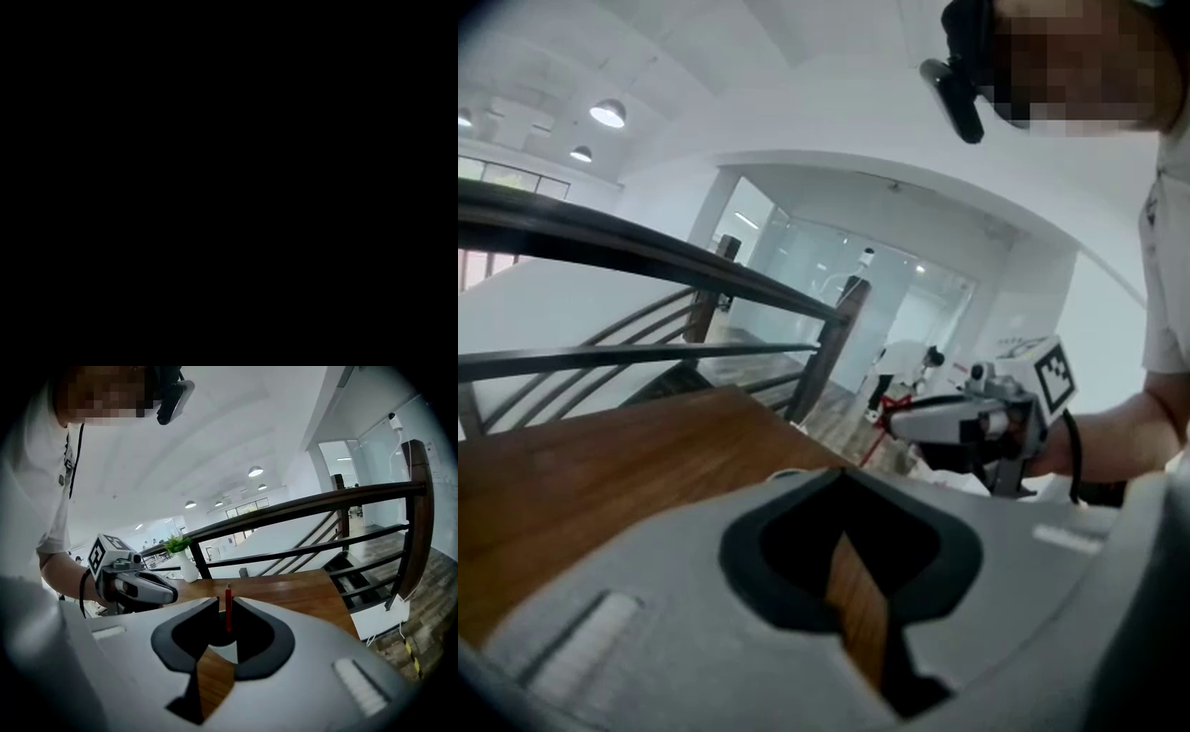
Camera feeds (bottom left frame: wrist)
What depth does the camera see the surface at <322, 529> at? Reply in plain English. The scene depth at the surface at <322, 529> is 4.9 feet.
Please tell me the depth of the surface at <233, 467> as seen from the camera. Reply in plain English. The distance between the lens and the surface at <233, 467> is 14.4 feet.
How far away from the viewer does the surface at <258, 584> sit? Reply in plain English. The scene depth at the surface at <258, 584> is 1.5 feet.
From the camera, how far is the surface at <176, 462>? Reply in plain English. The distance between the lens and the surface at <176, 462> is 10.2 feet.
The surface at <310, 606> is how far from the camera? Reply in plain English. Looking through the camera, the surface at <310, 606> is about 0.8 feet away.
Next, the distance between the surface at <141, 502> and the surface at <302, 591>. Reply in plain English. The surface at <302, 591> lies at a distance from the surface at <141, 502> of about 20.1 feet.
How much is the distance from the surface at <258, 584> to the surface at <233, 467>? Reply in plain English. The straight-line distance between the surface at <258, 584> and the surface at <233, 467> is 18.1 feet.
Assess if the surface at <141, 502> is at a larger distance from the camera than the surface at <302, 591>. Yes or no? Yes
